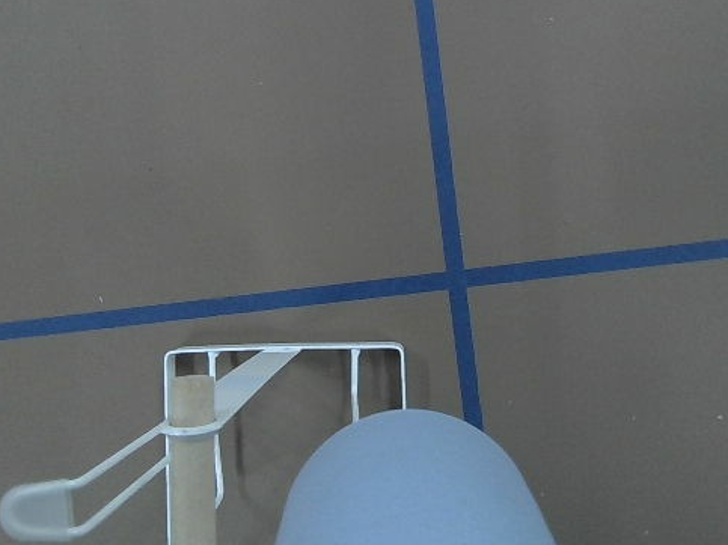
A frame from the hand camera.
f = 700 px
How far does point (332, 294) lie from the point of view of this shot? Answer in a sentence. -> It's about 0.394 m away.
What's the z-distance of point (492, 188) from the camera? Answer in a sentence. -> Its depth is about 0.385 m.
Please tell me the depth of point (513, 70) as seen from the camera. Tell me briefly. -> Roughly 0.383 m.
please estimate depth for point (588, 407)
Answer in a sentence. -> That's 0.384 m.
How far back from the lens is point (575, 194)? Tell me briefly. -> Somewhere near 0.382 m.
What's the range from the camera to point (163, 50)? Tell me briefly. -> Close to 0.399 m.
